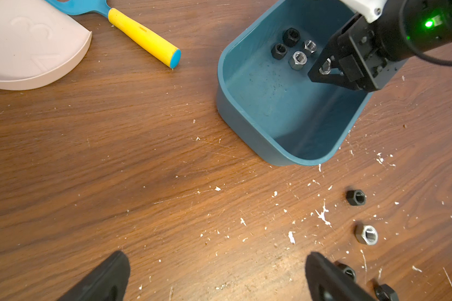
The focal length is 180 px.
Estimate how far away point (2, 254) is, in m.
0.178
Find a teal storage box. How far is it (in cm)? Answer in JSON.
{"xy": [293, 118], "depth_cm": 28.4}
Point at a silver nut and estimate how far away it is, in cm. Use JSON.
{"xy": [366, 234], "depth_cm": 26.2}
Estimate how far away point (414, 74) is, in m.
0.372
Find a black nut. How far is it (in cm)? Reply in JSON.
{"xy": [291, 35], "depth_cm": 31.6}
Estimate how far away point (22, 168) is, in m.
0.198
